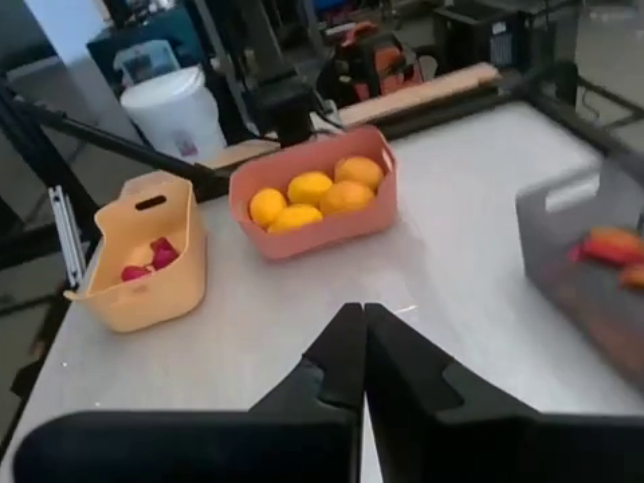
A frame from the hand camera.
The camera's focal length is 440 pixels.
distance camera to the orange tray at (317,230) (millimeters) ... 508
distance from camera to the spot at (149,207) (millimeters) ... 620
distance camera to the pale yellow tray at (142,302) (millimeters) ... 473
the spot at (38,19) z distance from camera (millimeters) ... 2619
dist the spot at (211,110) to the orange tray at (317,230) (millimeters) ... 2115
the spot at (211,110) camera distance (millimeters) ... 2405
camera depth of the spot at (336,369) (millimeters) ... 69
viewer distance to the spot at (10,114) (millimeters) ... 583
